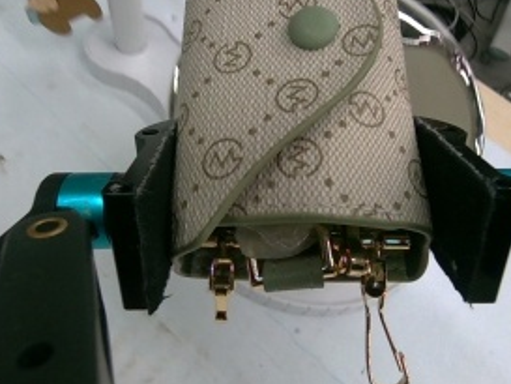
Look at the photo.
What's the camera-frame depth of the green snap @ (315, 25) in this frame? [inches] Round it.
Somewhere near 4 in.

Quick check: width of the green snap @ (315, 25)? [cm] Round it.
1 cm or so.

